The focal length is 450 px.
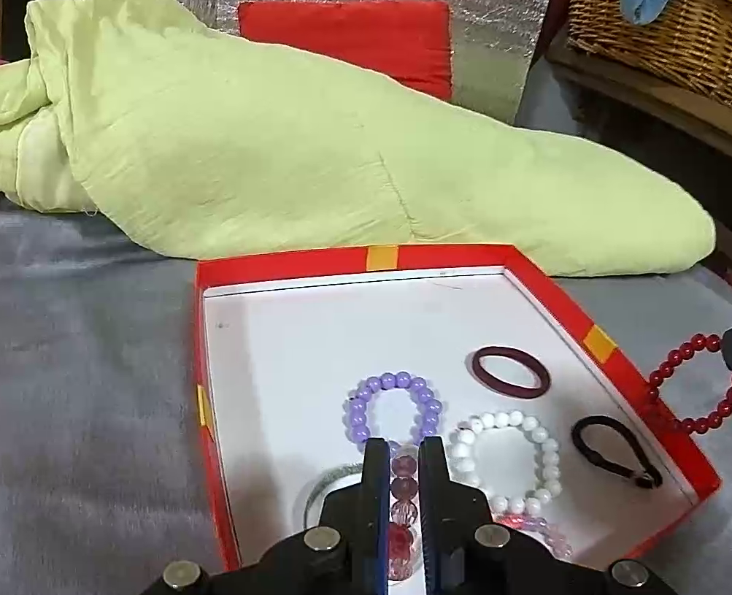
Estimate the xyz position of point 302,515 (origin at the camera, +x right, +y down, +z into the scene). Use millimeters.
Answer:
(-31, 100, 189)

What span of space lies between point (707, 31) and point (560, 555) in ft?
2.515

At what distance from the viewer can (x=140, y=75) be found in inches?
11.38

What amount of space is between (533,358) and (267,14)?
30.64 inches

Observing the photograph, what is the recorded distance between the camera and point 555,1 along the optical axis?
0.750 m

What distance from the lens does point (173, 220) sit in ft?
1.063

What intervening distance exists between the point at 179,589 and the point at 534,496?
0.194m

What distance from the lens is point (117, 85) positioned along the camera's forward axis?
0.281 m

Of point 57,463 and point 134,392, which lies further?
point 134,392

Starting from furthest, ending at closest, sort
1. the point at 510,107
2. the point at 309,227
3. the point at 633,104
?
the point at 510,107 → the point at 633,104 → the point at 309,227

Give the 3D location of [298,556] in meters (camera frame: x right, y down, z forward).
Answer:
(-0.013, 0.047, 0.072)

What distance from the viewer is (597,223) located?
39.6 cm

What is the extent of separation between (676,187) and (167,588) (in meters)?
0.588

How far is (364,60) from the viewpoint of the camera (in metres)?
0.750

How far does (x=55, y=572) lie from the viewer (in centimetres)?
14.1

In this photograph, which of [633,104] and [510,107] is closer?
[633,104]

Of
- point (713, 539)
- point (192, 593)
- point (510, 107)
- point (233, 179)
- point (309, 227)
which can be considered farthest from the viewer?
point (510, 107)

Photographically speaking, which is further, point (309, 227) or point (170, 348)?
point (309, 227)

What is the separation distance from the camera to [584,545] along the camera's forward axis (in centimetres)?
18.3

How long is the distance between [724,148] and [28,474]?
85.3 centimetres

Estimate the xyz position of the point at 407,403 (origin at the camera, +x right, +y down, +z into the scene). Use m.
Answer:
(0.024, 0.061, 0.252)

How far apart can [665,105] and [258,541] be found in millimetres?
821

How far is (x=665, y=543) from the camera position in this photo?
18.4 cm
